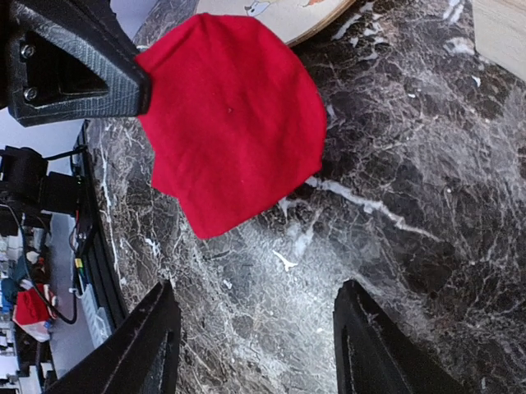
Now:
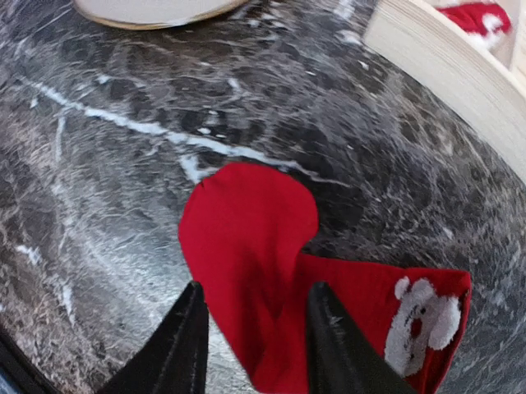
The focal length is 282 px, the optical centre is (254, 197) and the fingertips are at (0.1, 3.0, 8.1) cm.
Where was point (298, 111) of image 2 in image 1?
[394, 142]
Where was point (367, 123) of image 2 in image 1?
[476, 159]
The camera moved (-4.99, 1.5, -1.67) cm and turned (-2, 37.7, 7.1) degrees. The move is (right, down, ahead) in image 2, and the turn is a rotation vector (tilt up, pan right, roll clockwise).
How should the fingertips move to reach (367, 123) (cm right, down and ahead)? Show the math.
Same point in image 1: (476, 159)
Lens distortion: too large to triangulate
Estimated depth: about 15.0 cm
Right of the camera: about 6.5 cm
Down from the camera: about -4.3 cm
Offset = (right, down, depth) - fingertips = (6.5, -4.3, 15.0) - (0.1, 3.0, 8.1) = (6.4, -7.3, 6.9) cm
Would closing now pinch that exact spot? no
